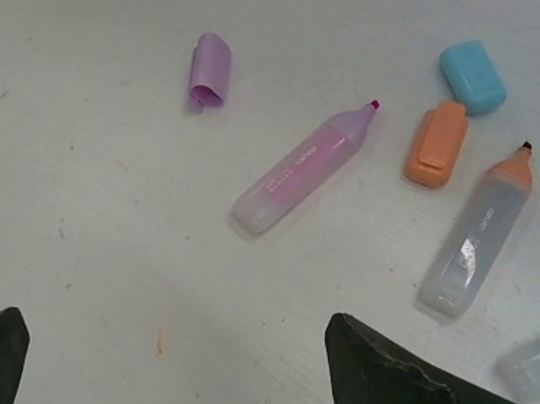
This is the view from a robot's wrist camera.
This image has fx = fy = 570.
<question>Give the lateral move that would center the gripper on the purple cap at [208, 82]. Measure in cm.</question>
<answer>Right 1.1 cm.</answer>
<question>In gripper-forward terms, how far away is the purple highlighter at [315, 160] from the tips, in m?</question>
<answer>0.155 m.</answer>
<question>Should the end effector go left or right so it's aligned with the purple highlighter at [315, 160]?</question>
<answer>Right.</answer>
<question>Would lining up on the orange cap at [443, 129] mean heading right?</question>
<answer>Yes.</answer>
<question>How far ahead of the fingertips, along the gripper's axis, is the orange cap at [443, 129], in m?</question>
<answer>0.162 m.</answer>
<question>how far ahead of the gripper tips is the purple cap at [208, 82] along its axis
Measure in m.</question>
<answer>0.205 m.</answer>
